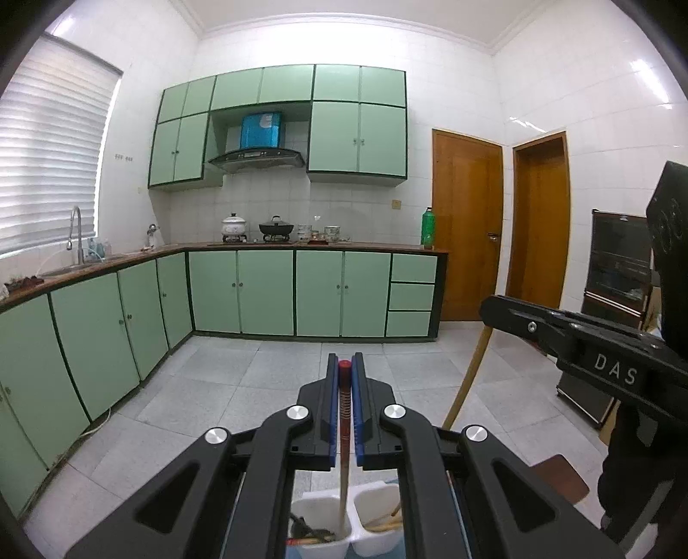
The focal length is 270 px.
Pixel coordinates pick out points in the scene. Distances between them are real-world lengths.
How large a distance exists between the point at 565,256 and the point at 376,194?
6.071 ft

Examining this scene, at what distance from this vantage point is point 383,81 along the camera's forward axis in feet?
5.403

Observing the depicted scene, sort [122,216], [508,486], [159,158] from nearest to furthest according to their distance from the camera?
[508,486] → [122,216] → [159,158]

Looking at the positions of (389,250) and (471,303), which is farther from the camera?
(471,303)

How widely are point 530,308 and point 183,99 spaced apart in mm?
2782

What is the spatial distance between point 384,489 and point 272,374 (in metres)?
1.459

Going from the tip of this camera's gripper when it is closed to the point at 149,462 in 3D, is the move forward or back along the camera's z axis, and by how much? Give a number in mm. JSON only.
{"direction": "forward", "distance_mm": 597}

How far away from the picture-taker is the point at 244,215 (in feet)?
7.591

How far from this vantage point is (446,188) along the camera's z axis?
2316 millimetres

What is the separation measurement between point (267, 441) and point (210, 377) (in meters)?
1.706

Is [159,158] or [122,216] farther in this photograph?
[159,158]

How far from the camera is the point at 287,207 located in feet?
7.612

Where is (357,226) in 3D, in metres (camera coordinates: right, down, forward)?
(0.125, -0.608, 2.395)

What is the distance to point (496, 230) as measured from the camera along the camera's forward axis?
2.438 metres

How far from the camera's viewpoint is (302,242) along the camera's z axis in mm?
2016

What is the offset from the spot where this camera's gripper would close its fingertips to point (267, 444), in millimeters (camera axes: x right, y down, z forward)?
(-22, 10, -65)

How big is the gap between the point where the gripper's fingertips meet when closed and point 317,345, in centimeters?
196.4

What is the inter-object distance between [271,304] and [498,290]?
92.18 inches

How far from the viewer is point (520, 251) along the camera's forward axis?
2.328 m

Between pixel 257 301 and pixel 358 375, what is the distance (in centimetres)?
201.7

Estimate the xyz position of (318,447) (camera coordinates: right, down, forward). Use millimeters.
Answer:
(-7, 47, 70)

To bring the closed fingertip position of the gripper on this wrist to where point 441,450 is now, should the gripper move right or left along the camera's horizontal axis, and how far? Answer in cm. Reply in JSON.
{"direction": "right", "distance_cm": 3.1}

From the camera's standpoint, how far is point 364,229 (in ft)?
7.882

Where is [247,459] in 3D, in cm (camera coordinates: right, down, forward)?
(-3.0, 5.1, 6.6)

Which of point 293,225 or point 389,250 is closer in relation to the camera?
point 389,250

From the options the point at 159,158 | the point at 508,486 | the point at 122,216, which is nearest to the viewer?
the point at 508,486

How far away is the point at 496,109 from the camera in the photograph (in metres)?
2.072
